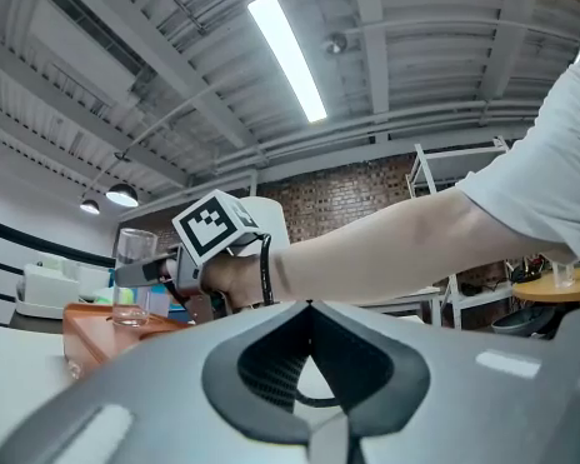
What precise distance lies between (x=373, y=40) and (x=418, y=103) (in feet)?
4.337

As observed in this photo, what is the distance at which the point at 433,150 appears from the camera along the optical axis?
6.546ft

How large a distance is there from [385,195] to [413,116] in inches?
43.00

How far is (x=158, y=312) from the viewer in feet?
1.427

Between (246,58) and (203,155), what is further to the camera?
(203,155)

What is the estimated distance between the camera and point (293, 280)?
0.656 ft

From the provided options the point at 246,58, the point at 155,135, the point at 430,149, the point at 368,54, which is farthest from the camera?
the point at 155,135

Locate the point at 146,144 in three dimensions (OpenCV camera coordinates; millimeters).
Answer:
(-2545, -1444, 2692)

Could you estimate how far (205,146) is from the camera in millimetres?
2816

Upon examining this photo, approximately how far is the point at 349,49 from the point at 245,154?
2.028 metres

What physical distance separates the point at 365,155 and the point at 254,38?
1943 millimetres

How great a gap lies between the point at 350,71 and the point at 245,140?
64.94 inches

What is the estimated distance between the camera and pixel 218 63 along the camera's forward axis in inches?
60.25

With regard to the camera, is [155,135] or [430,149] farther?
[155,135]

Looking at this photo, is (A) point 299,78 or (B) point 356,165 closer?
(A) point 299,78

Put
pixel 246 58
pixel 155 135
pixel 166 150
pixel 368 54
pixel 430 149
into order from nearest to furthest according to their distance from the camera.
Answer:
pixel 368 54
pixel 246 58
pixel 430 149
pixel 155 135
pixel 166 150

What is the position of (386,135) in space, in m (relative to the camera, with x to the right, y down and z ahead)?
(1.294, -1.278, 2.129)

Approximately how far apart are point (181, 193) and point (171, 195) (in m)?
0.357

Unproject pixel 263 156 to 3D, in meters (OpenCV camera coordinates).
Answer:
(-0.396, -1.059, 2.546)

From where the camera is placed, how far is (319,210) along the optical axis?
8.001 ft

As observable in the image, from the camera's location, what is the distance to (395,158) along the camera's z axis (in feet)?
7.021

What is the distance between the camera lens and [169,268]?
0.677 ft

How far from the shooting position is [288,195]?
2684 millimetres
